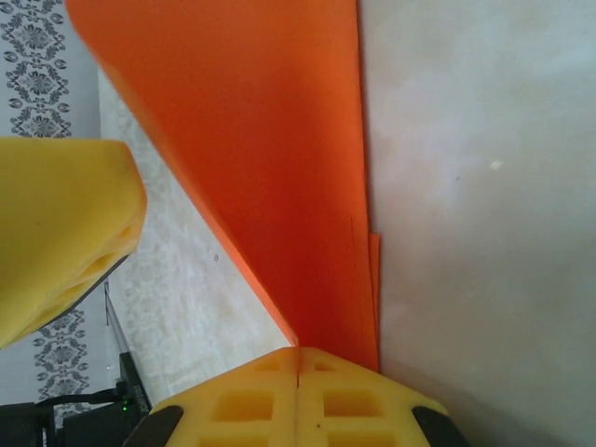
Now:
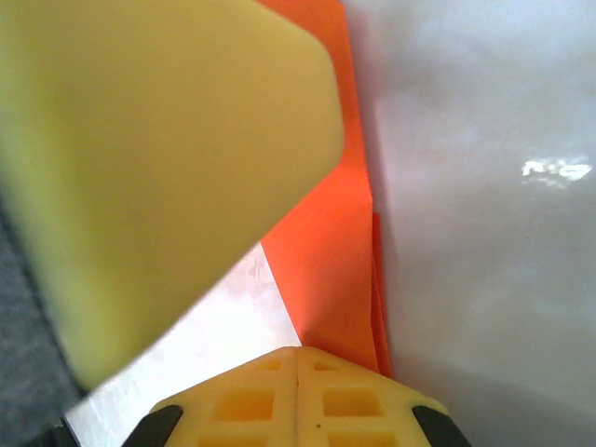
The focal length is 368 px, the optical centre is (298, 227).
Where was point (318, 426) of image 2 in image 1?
on the gripper
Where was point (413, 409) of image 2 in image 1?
on the gripper
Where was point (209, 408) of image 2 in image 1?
on the gripper
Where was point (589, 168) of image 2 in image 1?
out of view
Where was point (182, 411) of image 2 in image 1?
on the gripper
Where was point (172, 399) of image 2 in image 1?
on the gripper
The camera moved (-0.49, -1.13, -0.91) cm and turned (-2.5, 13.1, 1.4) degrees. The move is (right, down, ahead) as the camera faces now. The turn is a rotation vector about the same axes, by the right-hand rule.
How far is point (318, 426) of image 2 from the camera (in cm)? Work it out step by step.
Match in image 1: it moves with the camera, so can't triangulate
Depth by eye ~ 5.8 cm
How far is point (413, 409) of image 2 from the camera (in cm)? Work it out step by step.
Match in image 1: it moves with the camera, so can't triangulate
Depth by eye ~ 6.2 cm
